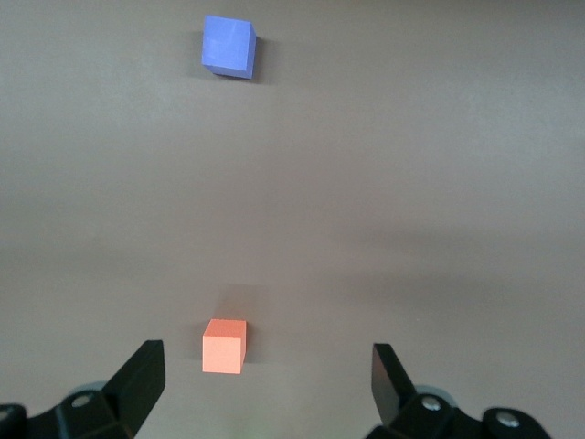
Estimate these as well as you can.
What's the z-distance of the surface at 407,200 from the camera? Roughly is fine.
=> Maybe 0.56m.
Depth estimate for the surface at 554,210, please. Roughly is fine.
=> Looks like 0.56m.
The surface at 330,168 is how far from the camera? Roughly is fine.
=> Its depth is about 0.55m.
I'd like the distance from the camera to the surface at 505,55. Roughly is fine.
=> Looks like 0.51m.
